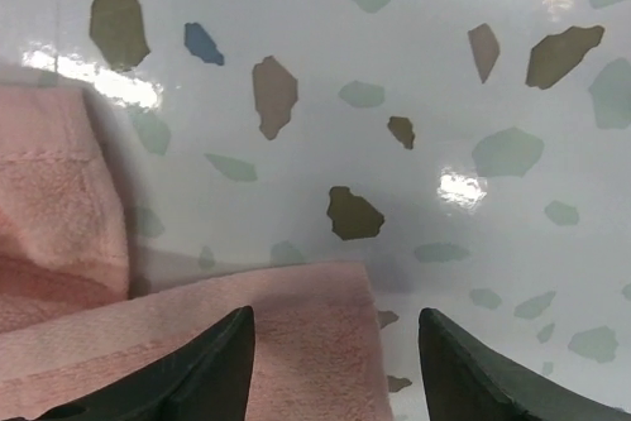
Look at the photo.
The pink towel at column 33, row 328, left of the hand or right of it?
Left.
